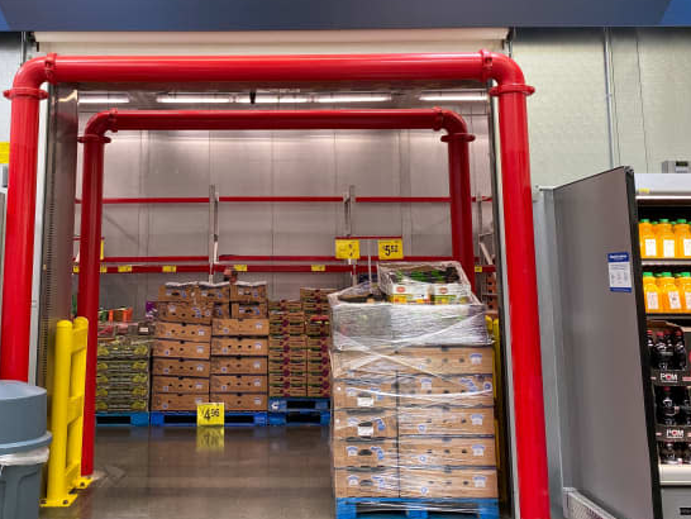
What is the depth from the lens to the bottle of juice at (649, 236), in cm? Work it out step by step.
Edge pixels: (646, 219), (649, 258)
Physical size parallel to the image plane ≈ 25.8 cm
Size in the image = √((649 − 646)² + (258 − 219)²) = 39 px
Focal length ≈ 680 px
Distance = focal length × physical size ÷ size in the image = 680 × 25.8 ÷ 39 = 449.8 cm
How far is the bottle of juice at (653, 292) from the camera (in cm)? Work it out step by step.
Edge pixels: (649, 272), (653, 313)
Physical size parallel to the image plane ≈ 26.9 cm
Size in the image = √((653 − 649)² + (313 − 272)²) = 41 px
Distance = focal length × physical size ÷ size in the image = 680 × 26.9 ÷ 41 = 446.1 cm
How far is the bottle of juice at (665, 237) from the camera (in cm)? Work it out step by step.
Edge pixels: (663, 220), (668, 258)
Physical size parallel to the image plane ≈ 25.4 cm
Size in the image = √((668 − 663)² + (258 − 220)²) = 38 px
Distance = focal length × physical size ÷ size in the image = 680 × 25.4 ÷ 38 = 454.5 cm
